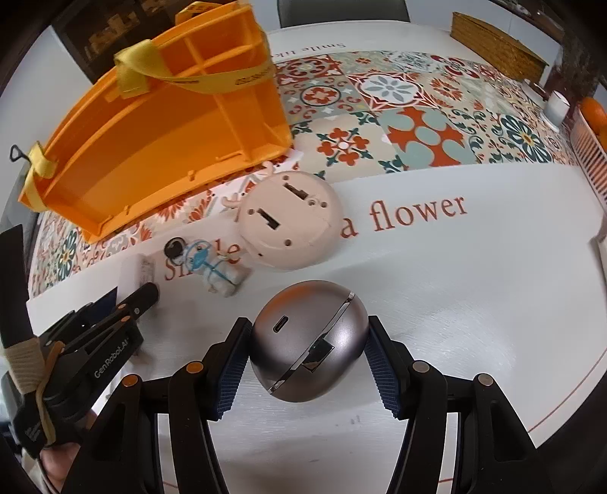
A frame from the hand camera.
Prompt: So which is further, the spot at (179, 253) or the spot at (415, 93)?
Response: As for the spot at (179, 253) and the spot at (415, 93), the farther away is the spot at (415, 93).

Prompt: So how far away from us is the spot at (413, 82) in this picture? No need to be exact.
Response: The spot at (413, 82) sits 23 centimetres from the camera.

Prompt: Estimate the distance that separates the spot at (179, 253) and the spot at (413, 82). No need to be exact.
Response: The real-world distance between the spot at (179, 253) and the spot at (413, 82) is approximately 35 centimetres.

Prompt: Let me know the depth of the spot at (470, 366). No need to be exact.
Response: Seen from the camera, the spot at (470, 366) lies at a depth of 13 centimetres.

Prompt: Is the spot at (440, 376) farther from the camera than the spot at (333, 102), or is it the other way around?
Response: Between the spot at (440, 376) and the spot at (333, 102), the one lying at greater depth is the spot at (333, 102).

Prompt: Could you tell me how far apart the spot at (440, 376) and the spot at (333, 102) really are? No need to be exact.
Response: Taking depth into account, the spot at (440, 376) and the spot at (333, 102) are 28 centimetres apart.

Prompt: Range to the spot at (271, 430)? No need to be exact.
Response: Relative to the camera, the spot at (271, 430) sits at a depth of 14 centimetres.

